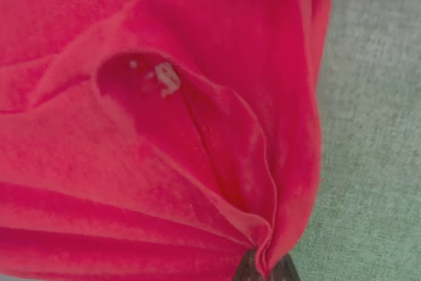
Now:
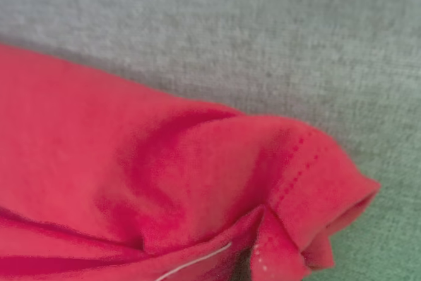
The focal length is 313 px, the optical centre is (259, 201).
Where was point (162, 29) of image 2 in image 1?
out of view
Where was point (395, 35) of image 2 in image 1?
out of view
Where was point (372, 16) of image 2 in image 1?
out of view
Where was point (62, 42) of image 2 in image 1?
out of view
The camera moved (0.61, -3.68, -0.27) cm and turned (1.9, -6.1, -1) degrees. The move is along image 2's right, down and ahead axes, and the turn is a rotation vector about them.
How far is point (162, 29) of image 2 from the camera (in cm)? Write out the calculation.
Match in image 1: out of view, so can't triangulate
Estimated depth ≈ 7.2 cm
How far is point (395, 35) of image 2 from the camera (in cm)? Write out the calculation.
Match in image 1: out of view, so can't triangulate
Estimated depth ≈ 6.4 cm
